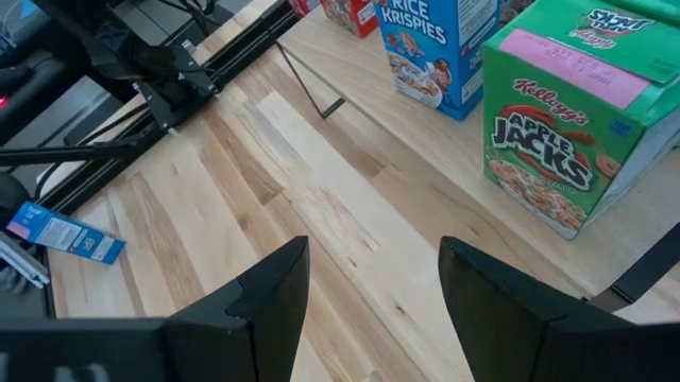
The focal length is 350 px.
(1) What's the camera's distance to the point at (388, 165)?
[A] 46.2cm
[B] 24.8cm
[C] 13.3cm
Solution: [A] 46.2cm
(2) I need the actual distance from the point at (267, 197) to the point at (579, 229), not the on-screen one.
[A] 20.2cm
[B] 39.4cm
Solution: [B] 39.4cm
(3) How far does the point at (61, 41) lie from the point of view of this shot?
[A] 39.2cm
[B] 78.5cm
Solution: [B] 78.5cm
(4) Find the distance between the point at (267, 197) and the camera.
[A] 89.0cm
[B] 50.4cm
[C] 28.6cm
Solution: [B] 50.4cm
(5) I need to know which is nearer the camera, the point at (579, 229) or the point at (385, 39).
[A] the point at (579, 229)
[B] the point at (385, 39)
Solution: [A] the point at (579, 229)
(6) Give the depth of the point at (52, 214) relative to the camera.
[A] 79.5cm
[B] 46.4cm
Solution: [B] 46.4cm
